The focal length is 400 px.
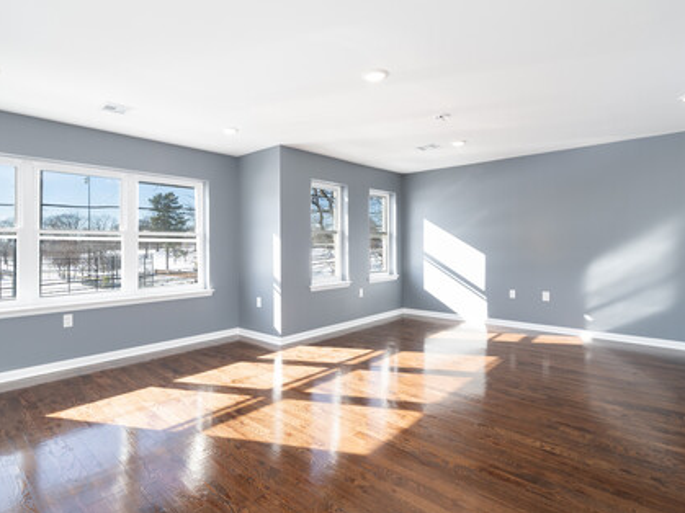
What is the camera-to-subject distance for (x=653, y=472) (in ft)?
7.67

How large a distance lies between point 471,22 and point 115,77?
7.87 feet

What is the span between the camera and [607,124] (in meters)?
4.41

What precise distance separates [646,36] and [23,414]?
478cm

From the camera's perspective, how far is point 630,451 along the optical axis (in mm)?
2556

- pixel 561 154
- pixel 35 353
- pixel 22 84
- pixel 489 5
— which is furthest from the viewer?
pixel 561 154

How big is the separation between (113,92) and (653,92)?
172 inches

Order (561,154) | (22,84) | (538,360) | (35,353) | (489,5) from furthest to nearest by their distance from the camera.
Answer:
(561,154), (538,360), (35,353), (22,84), (489,5)

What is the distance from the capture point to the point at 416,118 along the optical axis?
3.96 m

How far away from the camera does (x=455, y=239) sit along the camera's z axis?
6.51 meters

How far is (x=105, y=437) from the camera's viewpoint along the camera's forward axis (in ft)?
7.99

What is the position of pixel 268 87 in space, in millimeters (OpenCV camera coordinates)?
(-590, -1316, 2996)

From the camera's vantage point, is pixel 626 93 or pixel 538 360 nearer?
pixel 626 93

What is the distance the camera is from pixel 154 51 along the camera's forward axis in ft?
7.77

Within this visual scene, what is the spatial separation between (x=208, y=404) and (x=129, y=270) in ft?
6.69

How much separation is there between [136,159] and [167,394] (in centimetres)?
258

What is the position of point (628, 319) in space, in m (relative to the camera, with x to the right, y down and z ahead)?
(3.39, 0.75, 5.18)

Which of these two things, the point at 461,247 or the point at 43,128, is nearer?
the point at 43,128

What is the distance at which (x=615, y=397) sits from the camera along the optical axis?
341 cm

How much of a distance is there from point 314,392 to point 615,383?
2639mm

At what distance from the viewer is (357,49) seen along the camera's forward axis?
249 cm

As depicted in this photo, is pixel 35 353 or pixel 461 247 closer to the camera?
pixel 35 353

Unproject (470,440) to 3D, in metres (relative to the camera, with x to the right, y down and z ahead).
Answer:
(0.78, 1.15, 2.62)
